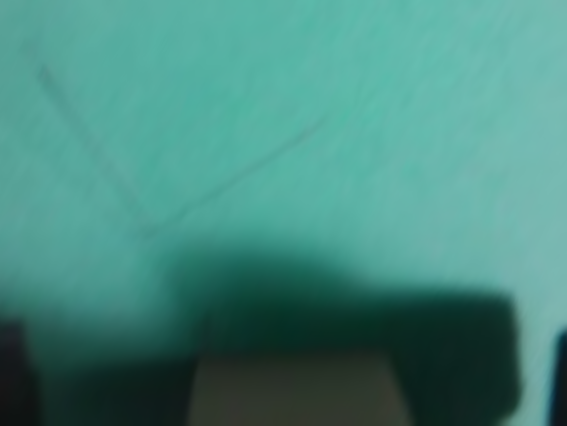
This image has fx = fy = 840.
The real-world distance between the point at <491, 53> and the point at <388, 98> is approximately 16 mm.
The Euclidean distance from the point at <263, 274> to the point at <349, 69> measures 34 mm.
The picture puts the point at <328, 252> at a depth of 129 mm.
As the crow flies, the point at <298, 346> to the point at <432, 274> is 24 mm.
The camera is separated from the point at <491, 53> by 122 mm.
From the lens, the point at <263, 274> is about 130 mm away.
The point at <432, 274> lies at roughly 131 mm from the camera.
